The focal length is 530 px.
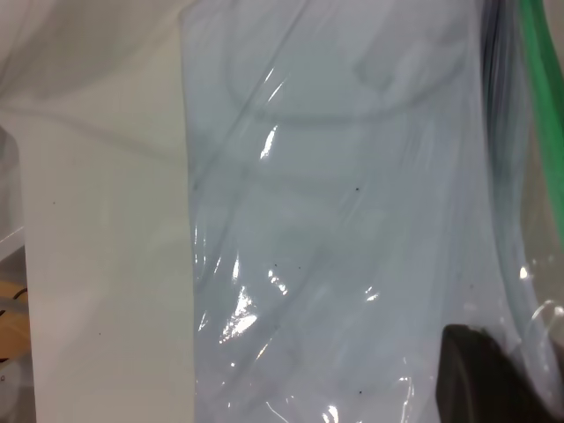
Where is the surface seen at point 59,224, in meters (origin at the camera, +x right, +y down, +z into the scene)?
(-0.152, 0.006, 0.376)

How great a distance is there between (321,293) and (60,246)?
20.2cm

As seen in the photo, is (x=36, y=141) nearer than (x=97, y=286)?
No

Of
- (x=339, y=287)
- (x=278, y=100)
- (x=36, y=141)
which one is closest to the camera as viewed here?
(x=339, y=287)

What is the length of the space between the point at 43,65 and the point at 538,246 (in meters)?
0.410

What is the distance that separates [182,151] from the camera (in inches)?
13.38

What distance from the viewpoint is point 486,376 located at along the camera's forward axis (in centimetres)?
9.8

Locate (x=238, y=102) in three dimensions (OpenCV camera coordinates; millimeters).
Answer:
(-24, -70, 329)

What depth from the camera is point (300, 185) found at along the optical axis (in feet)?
0.936

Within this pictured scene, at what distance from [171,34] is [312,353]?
0.253 meters

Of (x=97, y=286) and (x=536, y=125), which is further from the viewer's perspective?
(x=97, y=286)

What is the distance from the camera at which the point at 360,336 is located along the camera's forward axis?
0.788 ft

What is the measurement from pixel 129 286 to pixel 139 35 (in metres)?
0.195

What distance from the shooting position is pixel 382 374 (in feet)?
0.757

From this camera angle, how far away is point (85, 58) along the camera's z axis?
42.9cm

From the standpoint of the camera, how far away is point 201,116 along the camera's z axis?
1.120ft

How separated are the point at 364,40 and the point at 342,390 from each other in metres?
0.185

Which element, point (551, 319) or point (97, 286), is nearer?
point (551, 319)

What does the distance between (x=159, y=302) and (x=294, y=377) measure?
0.098m

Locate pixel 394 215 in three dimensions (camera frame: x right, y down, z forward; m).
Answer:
(0.055, 0.000, 0.252)

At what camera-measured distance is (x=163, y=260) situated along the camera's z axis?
0.317 metres

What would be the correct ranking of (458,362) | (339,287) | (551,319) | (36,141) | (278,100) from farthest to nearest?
(36,141)
(278,100)
(339,287)
(551,319)
(458,362)

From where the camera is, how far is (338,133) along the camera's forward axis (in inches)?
11.21
